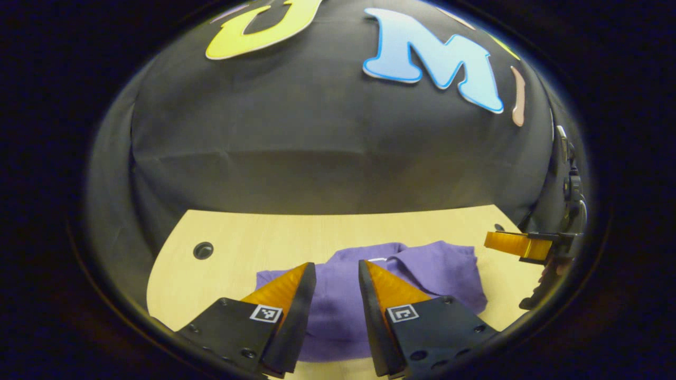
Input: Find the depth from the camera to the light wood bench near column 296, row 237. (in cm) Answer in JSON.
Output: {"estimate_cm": 34.9}
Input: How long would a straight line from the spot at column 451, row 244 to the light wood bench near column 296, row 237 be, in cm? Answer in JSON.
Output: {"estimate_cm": 36.0}
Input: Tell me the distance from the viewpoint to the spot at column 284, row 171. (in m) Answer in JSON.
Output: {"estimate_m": 0.352}
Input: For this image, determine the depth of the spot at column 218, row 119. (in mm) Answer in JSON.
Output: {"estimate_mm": 268}
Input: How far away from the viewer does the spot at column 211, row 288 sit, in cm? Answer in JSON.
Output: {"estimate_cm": 19.6}
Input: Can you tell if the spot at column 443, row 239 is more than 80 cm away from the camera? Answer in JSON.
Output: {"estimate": false}
